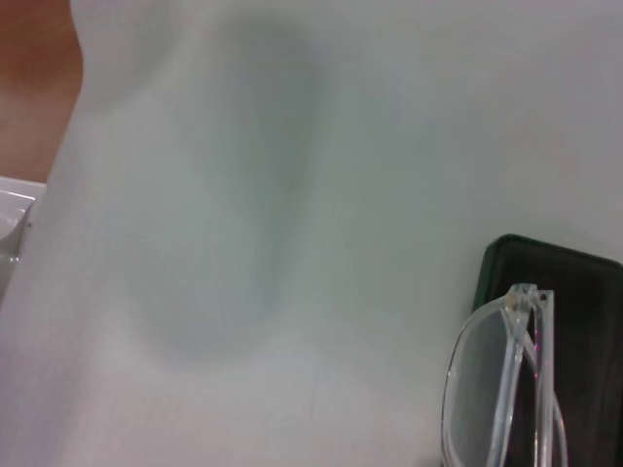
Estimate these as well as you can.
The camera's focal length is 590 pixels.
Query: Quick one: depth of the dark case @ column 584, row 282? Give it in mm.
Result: About 274 mm.
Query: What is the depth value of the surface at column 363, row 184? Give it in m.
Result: About 0.297 m.
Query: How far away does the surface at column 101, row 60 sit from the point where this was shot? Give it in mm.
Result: About 307 mm.
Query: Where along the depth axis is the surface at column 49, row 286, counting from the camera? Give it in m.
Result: About 0.275 m.
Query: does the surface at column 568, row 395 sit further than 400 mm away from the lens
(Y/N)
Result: N.
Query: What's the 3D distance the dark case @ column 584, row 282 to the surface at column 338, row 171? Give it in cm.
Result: About 12.7 cm.
